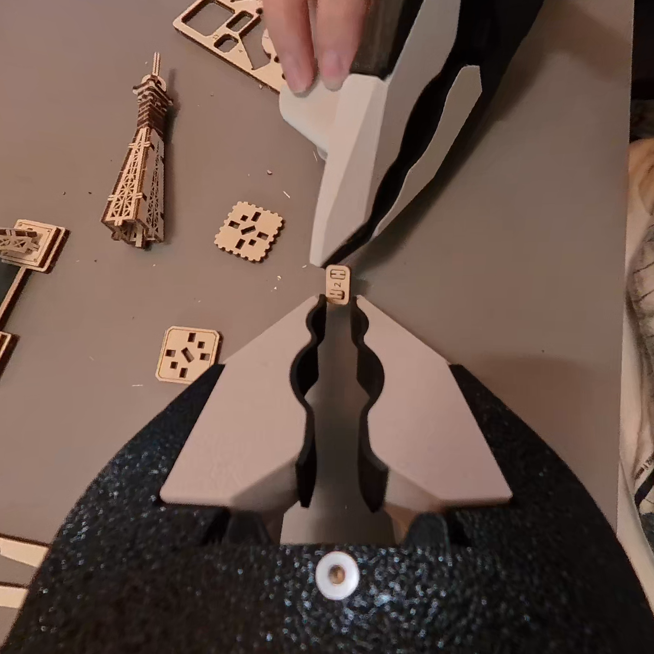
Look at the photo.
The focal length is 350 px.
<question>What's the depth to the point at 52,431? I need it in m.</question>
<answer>Close to 0.159 metres.</answer>
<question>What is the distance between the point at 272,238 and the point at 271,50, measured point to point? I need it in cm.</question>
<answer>Close to 12.2 centimetres.</answer>
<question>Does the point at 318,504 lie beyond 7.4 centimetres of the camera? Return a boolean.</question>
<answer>true</answer>
